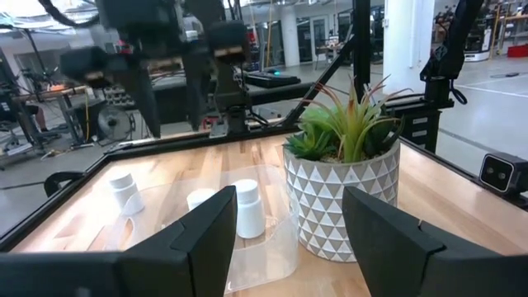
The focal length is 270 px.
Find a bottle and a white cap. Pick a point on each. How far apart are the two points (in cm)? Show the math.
Bottle: at (250, 217), depth ≈ 36.2 cm
White cap: at (246, 186), depth ≈ 35.7 cm
Gap across the image ≈ 4.4 cm
Depth gap = 36.2 - 35.7 = 0.5 cm
Straight-line distance = √(gap across the image² + depth gap²) = √(4.4² + 0.5²) = 4.4 cm
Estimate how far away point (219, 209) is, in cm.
8.2
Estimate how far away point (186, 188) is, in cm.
50.8
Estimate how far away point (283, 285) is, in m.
0.303
